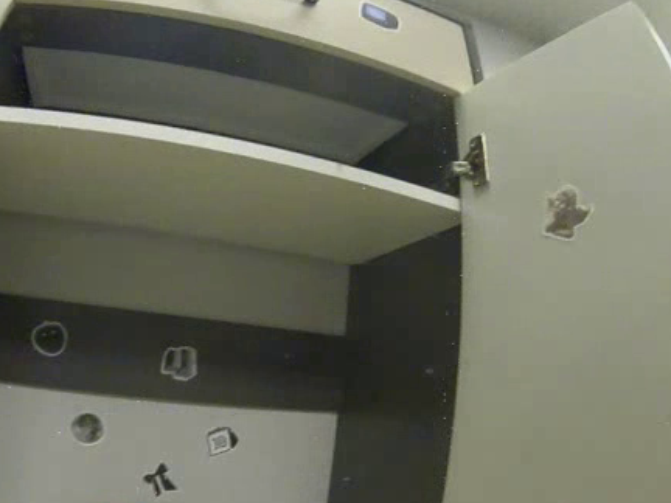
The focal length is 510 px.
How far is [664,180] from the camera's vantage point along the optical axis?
0.28 m

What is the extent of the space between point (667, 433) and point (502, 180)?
27.8cm

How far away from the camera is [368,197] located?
46.1 centimetres

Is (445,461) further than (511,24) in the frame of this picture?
No

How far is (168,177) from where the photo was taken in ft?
1.40

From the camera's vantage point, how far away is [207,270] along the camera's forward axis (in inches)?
23.56

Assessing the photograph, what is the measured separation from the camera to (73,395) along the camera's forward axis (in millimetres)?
484

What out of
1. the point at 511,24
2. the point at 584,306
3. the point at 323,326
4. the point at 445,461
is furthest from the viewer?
the point at 511,24

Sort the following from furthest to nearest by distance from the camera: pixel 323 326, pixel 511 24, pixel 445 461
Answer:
pixel 511 24 → pixel 323 326 → pixel 445 461

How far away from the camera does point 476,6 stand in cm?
155.7

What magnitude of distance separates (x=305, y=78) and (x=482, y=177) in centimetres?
21.5

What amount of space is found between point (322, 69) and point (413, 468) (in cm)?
46.1

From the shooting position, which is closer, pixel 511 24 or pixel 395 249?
pixel 395 249

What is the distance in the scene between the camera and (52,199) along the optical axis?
1.508ft

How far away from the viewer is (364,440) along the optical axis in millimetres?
548

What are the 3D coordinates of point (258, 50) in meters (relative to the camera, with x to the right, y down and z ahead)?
(-0.067, -0.227, 0.454)

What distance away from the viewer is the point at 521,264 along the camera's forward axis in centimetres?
39.2

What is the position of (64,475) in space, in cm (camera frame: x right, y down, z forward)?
(-30.3, 27.8, 45.2)

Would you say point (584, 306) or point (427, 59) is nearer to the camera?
point (584, 306)

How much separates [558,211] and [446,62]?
0.826 feet

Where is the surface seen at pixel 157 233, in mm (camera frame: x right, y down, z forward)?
(-211, -29, 579)

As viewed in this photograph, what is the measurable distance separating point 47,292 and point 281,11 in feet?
1.39

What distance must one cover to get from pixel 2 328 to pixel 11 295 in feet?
0.14
